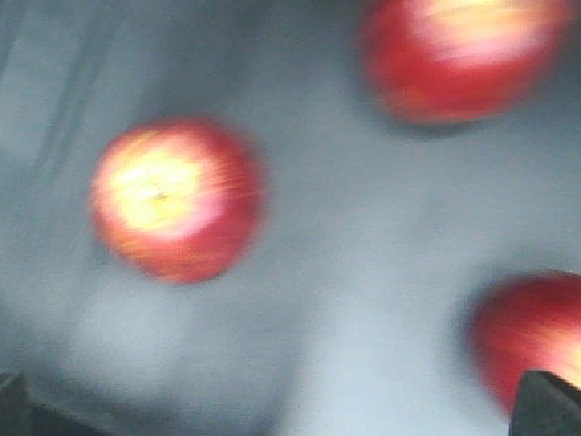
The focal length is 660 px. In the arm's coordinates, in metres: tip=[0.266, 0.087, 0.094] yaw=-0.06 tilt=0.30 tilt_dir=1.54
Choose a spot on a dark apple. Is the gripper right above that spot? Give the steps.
Dark apple: pixel (175, 196)
Going straight down, the gripper lands at: (272, 291)
Gap right in the picture ≈ -0.040 m
Gap up in the picture ≈ 0.043 m
Picture right, in the arm's axes = (cos(yaw), sin(yaw)) = (cos(-0.06), sin(-0.06)) = (0.998, -0.060)
Picture up, in the arm's axes = (-sin(yaw), cos(yaw)) = (0.060, 0.998)
Move = gap right * picture right + gap up * picture up = -0.040 * (0.998, -0.060) + 0.043 * (0.060, 0.998) = (-0.037, 0.045) m
Target = tip + move = (0.266, 0.087) + (-0.037, 0.045) = (0.229, 0.132) m
Length of the move = sqrt((-0.037)^2 + 0.045^2) = 0.058 m
Lined up (within 0.02 m)? 0.058 >= 0.02, so no
